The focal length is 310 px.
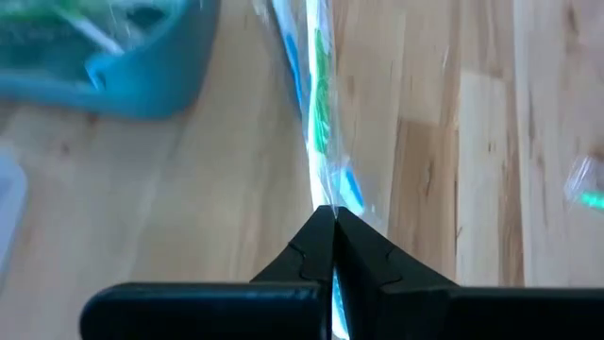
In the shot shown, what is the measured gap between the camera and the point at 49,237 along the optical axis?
0.155 meters

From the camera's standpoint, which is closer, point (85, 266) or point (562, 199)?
point (85, 266)

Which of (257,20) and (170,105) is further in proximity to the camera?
(257,20)

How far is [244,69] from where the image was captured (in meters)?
0.196

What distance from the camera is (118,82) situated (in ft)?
0.403

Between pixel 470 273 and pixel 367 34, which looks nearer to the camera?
pixel 470 273

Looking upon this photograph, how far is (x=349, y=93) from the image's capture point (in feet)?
0.665

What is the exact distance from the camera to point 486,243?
0.187 metres

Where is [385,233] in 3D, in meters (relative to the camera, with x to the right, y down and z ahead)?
(0.048, 0.036, 0.180)

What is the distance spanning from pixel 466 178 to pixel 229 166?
0.150 meters

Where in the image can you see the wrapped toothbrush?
(327,194)

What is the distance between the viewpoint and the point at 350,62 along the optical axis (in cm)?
21.0

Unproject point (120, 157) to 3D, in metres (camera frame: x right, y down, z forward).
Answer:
(-0.104, -0.009, 0.171)

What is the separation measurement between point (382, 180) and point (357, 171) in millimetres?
17

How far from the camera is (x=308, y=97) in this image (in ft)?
0.640

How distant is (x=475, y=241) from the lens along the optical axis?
18.6 centimetres

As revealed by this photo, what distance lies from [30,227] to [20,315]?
0.138 ft

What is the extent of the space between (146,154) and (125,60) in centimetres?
7.3
